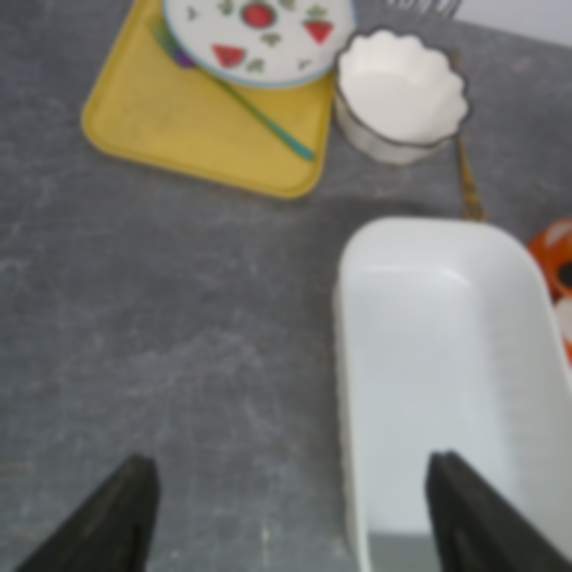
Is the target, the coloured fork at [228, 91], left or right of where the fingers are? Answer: left
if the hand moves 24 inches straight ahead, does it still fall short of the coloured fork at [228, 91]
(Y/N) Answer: N
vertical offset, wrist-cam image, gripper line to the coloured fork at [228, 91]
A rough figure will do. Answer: up: 2 inches
